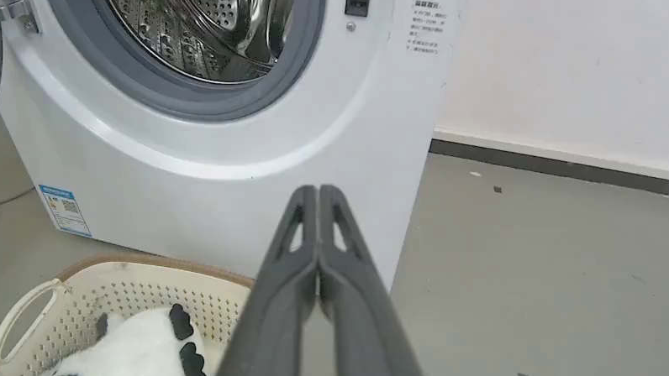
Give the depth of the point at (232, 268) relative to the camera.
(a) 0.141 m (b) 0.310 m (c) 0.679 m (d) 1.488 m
c
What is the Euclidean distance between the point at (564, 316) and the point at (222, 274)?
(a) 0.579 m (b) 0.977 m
a
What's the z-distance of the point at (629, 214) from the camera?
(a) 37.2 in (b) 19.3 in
a
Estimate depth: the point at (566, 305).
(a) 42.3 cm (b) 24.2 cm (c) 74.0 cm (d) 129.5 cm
c
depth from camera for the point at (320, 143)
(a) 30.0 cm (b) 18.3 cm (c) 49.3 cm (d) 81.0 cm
c
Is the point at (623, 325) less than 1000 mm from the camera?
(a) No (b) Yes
b
